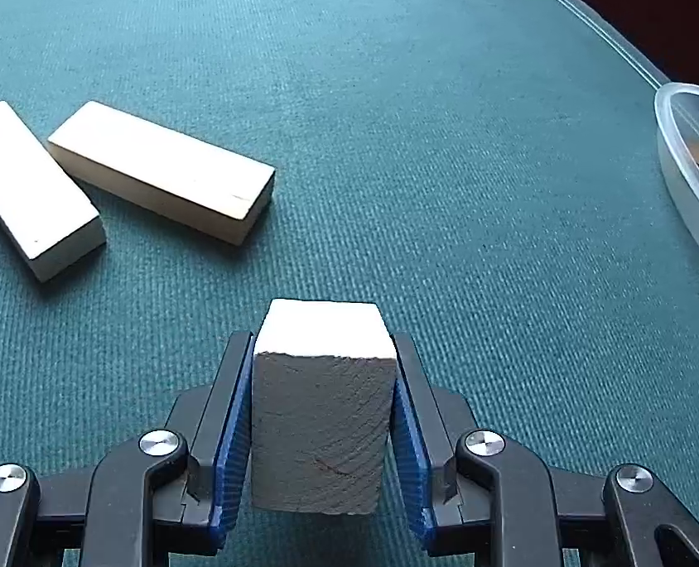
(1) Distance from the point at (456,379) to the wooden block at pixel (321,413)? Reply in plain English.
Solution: Taking depth into account, the wooden block at pixel (321,413) and the point at (456,379) are 84 millimetres apart.
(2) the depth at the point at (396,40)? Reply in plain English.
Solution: In camera coordinates, the point at (396,40) has a depth of 299 millimetres.
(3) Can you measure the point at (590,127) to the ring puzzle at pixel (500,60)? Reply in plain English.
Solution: I don't see a ring puzzle.
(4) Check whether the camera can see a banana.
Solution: no
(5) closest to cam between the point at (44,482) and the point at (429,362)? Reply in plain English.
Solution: From the camera's viewpoint, the closer of the point at (44,482) and the point at (429,362) is the point at (44,482).
